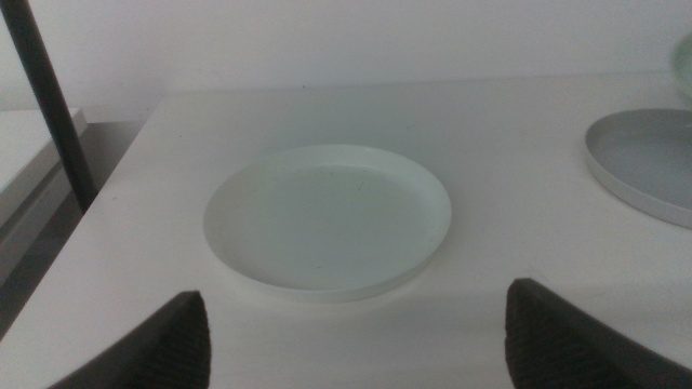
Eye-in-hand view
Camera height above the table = 23.3 cm
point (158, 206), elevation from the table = 0.0 cm
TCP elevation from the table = 14.1 cm
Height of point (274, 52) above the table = 5.0 cm
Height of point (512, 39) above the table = 5.2 cm
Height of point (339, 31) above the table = 7.2 cm
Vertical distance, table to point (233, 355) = 0.0 cm
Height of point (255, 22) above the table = 8.7 cm
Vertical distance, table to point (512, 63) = 2.1 cm
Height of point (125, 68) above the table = 3.8 cm
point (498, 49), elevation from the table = 3.9 cm
